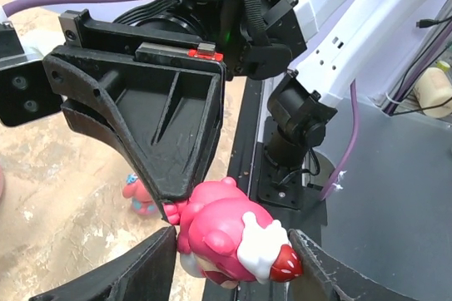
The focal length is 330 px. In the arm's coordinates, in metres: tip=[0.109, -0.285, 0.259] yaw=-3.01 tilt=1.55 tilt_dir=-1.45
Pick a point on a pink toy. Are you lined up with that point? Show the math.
Pink toy: pixel (231, 242)
Where the gripper would land if lowered vertically: (231, 235)
Error right in the picture ≈ -0.005 m
Error up in the picture ≈ -0.020 m
Picture right, in the arm's axes = (cos(yaw), sin(yaw)) = (cos(-3.01), sin(-3.01)) = (-0.991, -0.131)
Picture up, in the arm's axes = (-sin(yaw), cos(yaw)) = (0.131, -0.991)
Move = error right * picture right + error up * picture up = -0.005 * (-0.991, -0.131) + (-0.020) * (0.131, -0.991) = (0.002, 0.020) m
New position = tip + move = (0.109, -0.285) + (0.002, 0.020) = (0.111, -0.265) m
Distance to move = sqrt(0.002^2 + 0.020^2) = 0.02010 m
Lined up (within 0.02 m)? 0.02010 >= 0.02, so no
